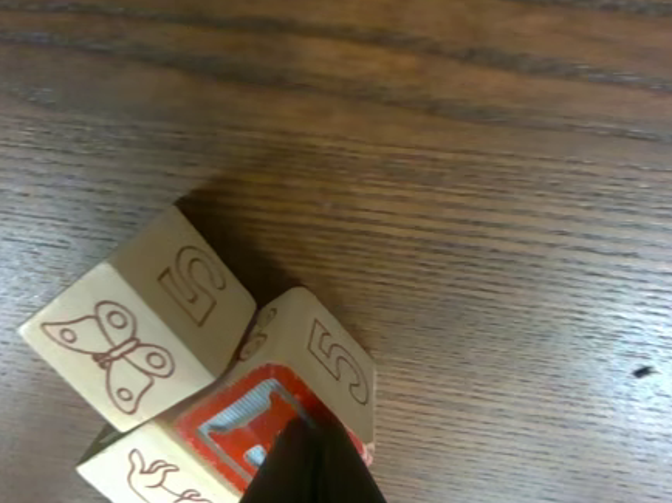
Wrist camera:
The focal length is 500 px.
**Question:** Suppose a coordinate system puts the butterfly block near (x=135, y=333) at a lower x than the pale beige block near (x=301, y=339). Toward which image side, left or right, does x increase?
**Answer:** Right.

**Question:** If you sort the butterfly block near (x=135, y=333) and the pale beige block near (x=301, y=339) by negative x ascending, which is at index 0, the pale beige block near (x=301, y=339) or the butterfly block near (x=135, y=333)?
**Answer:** The pale beige block.

